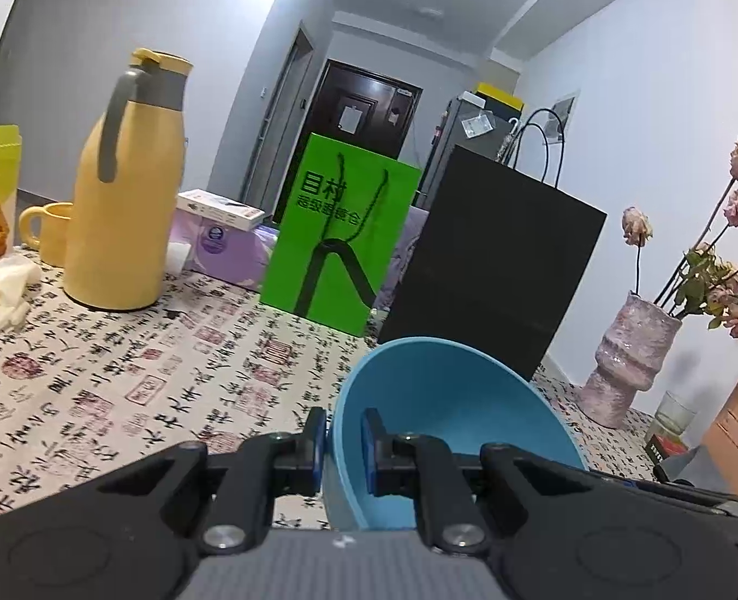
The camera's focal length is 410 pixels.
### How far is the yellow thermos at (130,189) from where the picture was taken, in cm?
Approximately 39 centimeters.

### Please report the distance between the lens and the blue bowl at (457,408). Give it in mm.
Approximately 229 millimeters.

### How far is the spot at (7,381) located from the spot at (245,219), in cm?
Approximately 43 centimeters.

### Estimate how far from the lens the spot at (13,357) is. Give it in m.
Approximately 0.29 meters.

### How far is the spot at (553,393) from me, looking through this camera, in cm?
Approximately 72 centimeters.

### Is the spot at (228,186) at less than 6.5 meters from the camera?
Yes.

